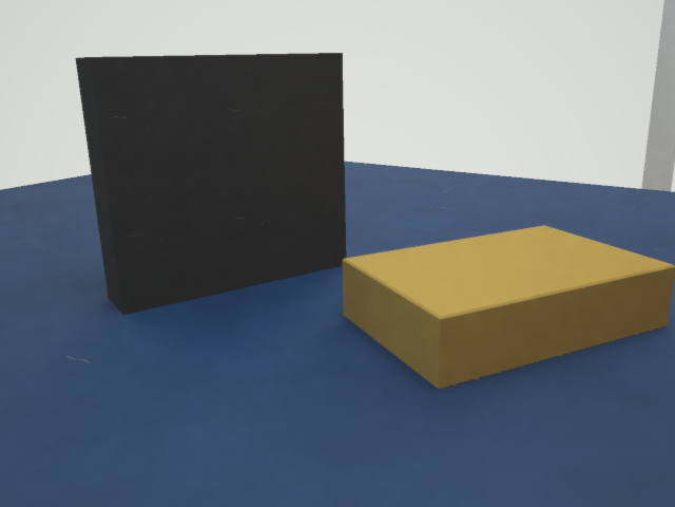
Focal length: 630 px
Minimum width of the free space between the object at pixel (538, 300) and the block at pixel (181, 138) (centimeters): 6.3
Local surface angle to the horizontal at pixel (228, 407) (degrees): 0
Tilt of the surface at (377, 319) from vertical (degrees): 0
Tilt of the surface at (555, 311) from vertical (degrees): 0
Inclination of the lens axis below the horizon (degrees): 17
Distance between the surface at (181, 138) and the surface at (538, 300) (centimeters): 17.5
